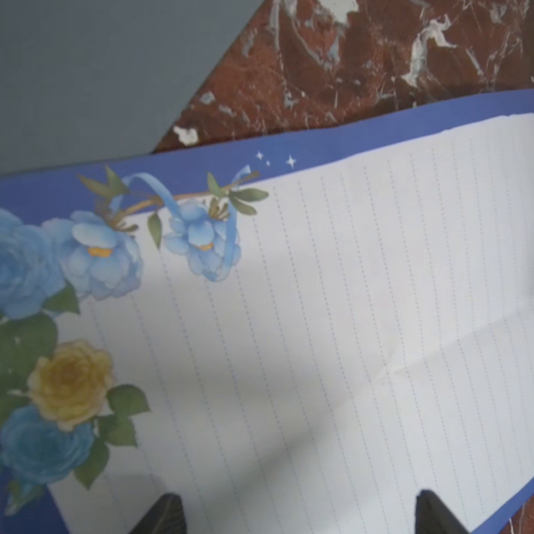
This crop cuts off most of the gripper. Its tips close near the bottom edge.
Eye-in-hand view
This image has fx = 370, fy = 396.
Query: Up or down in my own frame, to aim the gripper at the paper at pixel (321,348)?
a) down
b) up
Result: b
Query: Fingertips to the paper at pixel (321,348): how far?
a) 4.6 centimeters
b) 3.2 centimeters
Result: a
